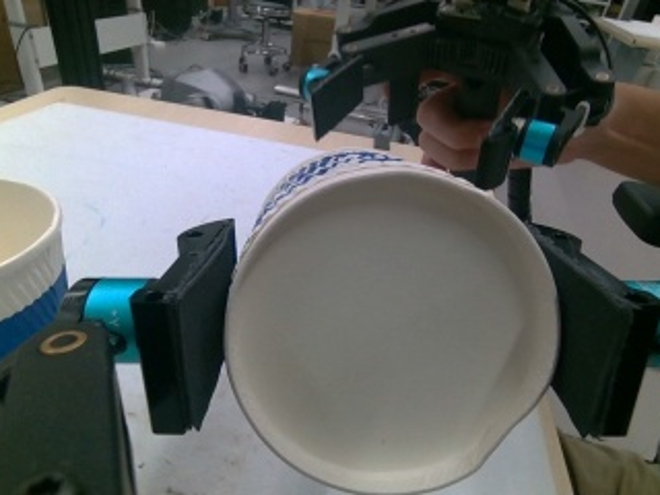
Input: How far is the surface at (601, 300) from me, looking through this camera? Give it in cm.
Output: 7.5 cm
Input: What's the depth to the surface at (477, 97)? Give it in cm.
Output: 23.8 cm
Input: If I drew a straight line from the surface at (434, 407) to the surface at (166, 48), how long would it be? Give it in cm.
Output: 376.0 cm
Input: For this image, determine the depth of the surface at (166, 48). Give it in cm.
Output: 329.9 cm
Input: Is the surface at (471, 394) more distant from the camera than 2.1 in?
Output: Yes
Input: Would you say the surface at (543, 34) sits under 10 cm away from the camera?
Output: No
